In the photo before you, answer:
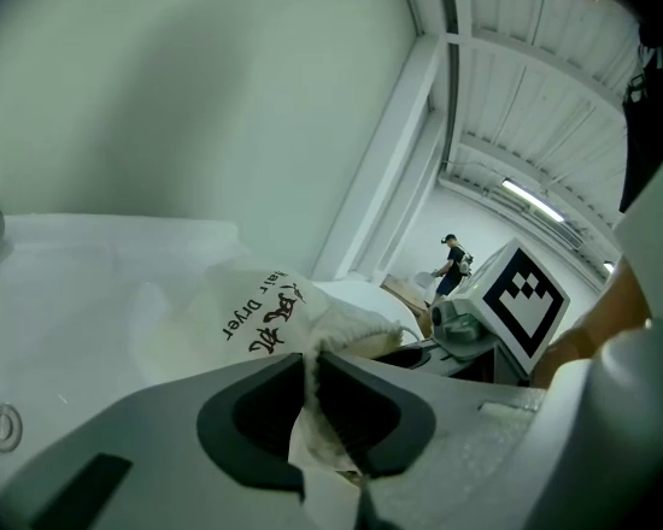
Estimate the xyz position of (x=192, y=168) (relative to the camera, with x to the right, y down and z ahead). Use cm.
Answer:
(-35.5, -25.2, 35.6)

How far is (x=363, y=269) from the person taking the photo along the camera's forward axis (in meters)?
2.18

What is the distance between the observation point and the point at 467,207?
11.046 feet

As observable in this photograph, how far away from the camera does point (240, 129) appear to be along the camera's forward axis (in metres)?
0.40

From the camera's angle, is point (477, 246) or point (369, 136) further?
point (477, 246)

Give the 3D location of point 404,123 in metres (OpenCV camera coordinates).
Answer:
(0.472, -0.871, 0.928)

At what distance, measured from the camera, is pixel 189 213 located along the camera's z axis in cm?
41.3

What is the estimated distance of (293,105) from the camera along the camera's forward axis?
487 millimetres

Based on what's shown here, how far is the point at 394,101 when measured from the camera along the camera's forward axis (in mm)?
915

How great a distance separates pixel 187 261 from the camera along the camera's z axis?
11.88 inches

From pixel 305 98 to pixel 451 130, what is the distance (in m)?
2.68

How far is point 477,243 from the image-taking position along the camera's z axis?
3368 millimetres

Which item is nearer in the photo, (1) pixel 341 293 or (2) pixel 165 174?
(2) pixel 165 174

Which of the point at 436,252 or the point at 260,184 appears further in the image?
the point at 436,252

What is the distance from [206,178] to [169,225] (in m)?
0.21

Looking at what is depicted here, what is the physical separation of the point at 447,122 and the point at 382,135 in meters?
1.79

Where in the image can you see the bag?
[251, 312]

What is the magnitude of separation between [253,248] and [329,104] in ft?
2.26
